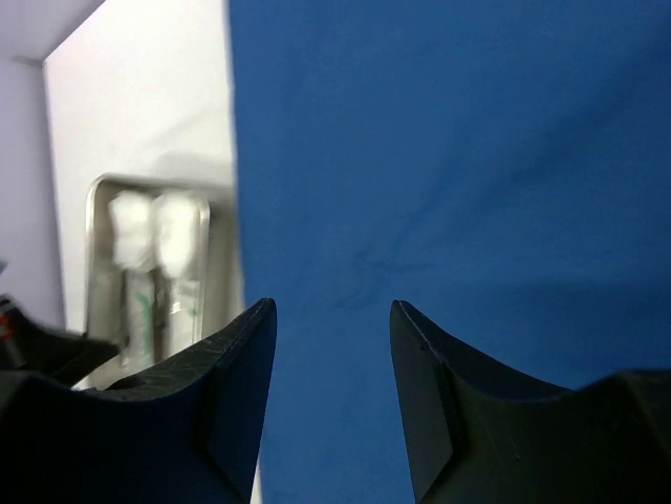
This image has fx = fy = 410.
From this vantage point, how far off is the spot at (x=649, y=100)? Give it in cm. 19.3 cm
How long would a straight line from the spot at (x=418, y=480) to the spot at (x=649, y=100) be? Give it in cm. 20.3 cm
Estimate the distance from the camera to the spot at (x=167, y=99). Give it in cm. 44.3 cm
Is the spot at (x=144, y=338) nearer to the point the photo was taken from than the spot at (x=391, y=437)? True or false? false
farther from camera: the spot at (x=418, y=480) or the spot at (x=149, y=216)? the spot at (x=149, y=216)
